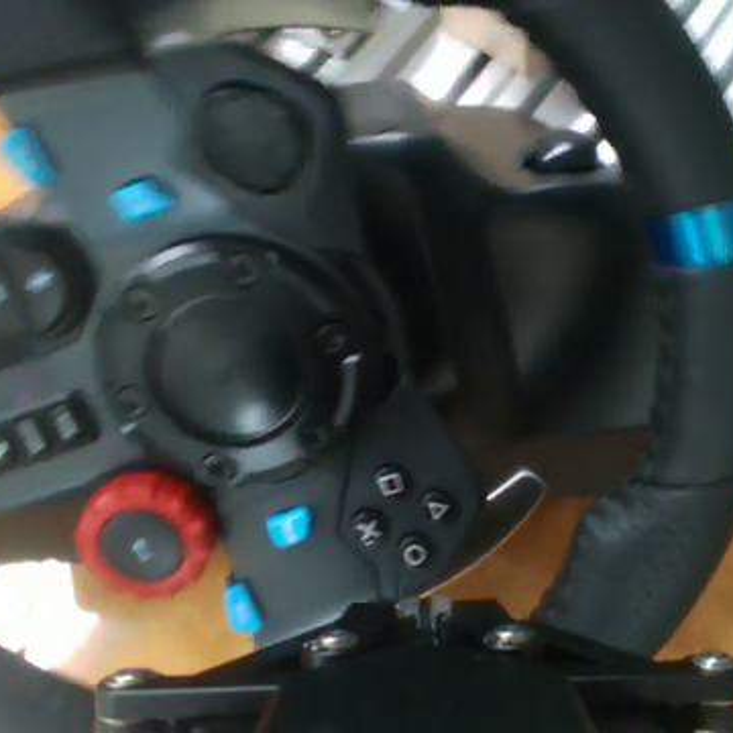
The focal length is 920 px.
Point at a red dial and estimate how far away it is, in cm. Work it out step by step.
Position in the image: (143, 536)
Edge pixels: (87, 503), (205, 563)
Apparent span = sqrt((205 - 87)^2 + (563 - 503)^2) = 132 px
True span: about 3.5 cm
Distance from the camera = focal length * true span / apparent span = 920 * 3.5 / 132 = 24.4 cm
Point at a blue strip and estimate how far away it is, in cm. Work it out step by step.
Position in the image: (705, 237)
Edge pixels: (701, 207), (715, 265)
Apparent span = sqrt((715 - 701)^2 + (265 - 207)^2) = 60 px
True span: about 1.4 cm
Distance from the camera = focal length * true span / apparent span = 920 * 1.4 / 60 = 21.5 cm
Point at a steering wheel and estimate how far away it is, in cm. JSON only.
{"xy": [190, 261], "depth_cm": 23.2}
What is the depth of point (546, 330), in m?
0.319
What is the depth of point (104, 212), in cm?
23.1
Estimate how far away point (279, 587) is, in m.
0.260
